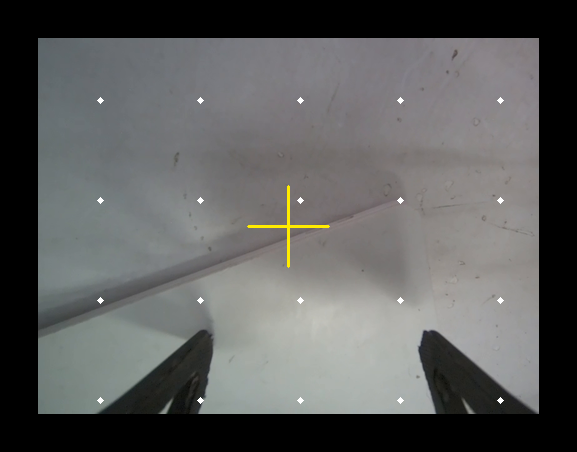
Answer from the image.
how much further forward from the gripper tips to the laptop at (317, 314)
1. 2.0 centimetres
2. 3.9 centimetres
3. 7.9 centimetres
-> 1
